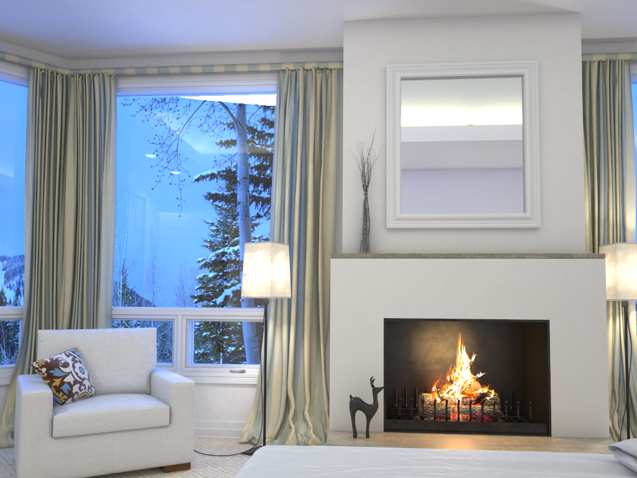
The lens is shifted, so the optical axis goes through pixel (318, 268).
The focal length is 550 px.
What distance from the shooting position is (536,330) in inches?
123

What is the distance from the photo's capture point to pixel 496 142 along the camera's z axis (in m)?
3.09

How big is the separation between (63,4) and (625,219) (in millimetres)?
3464

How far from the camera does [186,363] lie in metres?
3.58

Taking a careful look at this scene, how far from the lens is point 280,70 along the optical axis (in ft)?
11.7

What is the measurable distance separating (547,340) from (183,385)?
1.92 m

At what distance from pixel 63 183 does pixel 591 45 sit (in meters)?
3.52

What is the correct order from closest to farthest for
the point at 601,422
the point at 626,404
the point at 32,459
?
the point at 32,459, the point at 601,422, the point at 626,404

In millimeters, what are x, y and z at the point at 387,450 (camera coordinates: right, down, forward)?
(167, 440, 1335)

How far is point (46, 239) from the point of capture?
3.60 m

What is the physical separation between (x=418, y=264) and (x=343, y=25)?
1.50 meters

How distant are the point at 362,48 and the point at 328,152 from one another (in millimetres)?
651

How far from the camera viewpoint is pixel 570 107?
10.1ft

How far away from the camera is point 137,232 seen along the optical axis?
3.73 metres

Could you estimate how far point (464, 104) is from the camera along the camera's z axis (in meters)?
3.12

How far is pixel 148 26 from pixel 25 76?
3.08ft

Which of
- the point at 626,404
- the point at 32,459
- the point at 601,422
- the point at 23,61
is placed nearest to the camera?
the point at 32,459

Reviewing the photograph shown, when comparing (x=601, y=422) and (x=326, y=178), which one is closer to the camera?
(x=601, y=422)

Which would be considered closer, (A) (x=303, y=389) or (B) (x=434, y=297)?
(B) (x=434, y=297)

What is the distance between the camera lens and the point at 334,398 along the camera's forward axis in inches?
118

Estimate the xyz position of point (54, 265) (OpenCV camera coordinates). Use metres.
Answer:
(-1.73, -0.02, 3.60)

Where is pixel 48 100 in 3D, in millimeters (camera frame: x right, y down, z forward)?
(-1766, -1098, 3599)

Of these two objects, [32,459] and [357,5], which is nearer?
[32,459]
